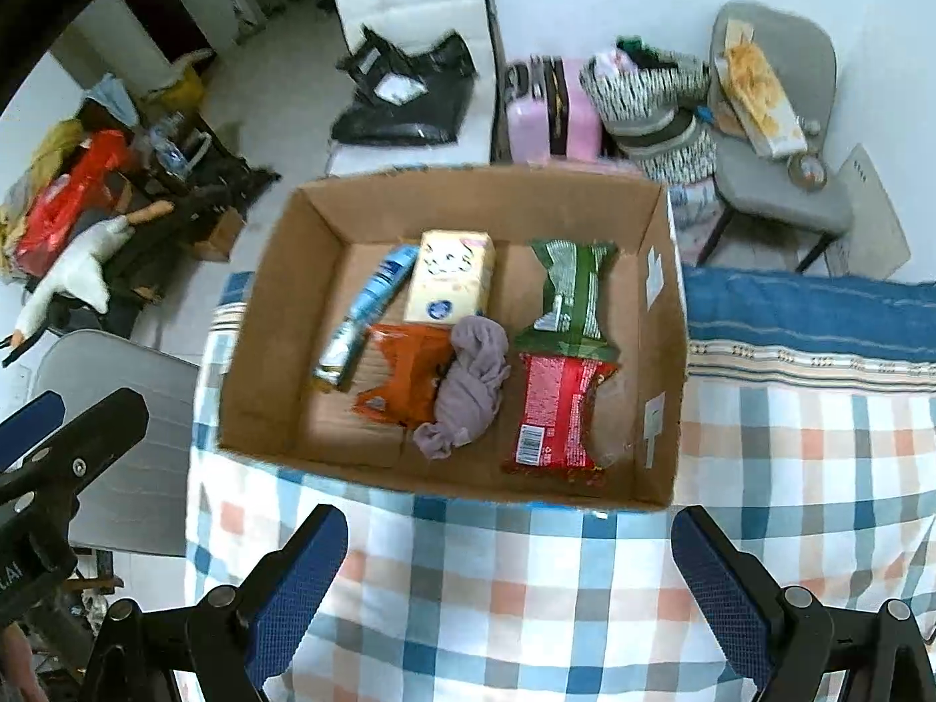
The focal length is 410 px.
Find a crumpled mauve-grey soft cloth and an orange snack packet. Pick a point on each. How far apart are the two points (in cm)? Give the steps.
Crumpled mauve-grey soft cloth: pixel (472, 388), depth ≈ 31.2 cm
Orange snack packet: pixel (405, 384), depth ≈ 30.8 cm
Difference across the image ≈ 5.1 cm
Depth difference = 31.2 - 30.8 = 0.4 cm
Distance = √(difference across the image² + depth difference²) = √(5.1² + 0.4²) = 5.1 cm
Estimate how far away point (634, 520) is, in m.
0.316
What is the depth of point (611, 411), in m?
0.337
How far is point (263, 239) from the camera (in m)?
1.337
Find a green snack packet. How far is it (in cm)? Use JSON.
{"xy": [572, 294], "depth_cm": 31.1}
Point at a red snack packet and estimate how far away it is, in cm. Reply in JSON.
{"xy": [558, 414], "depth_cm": 30.7}
